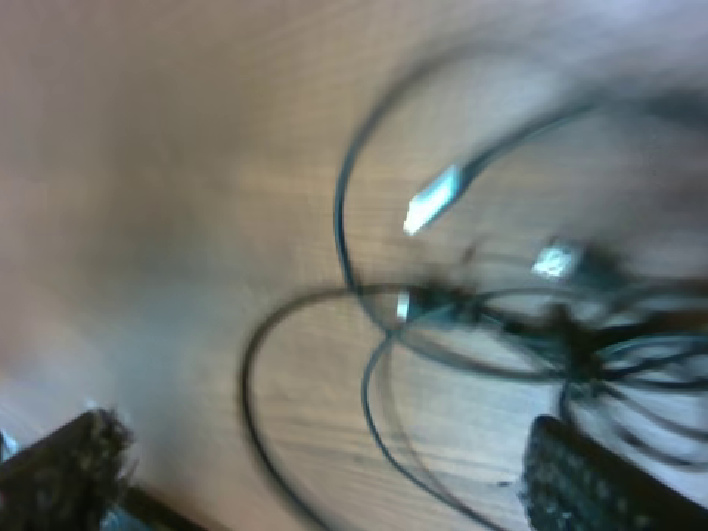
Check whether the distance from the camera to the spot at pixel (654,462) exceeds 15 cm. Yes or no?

Yes.

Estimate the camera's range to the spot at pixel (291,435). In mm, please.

365 mm.

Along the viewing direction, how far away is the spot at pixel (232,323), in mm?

358 mm.

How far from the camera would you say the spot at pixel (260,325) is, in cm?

34.2 cm.

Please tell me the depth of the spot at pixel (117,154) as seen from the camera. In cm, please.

36.5 cm.

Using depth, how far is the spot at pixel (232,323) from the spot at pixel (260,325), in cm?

2.9 cm.

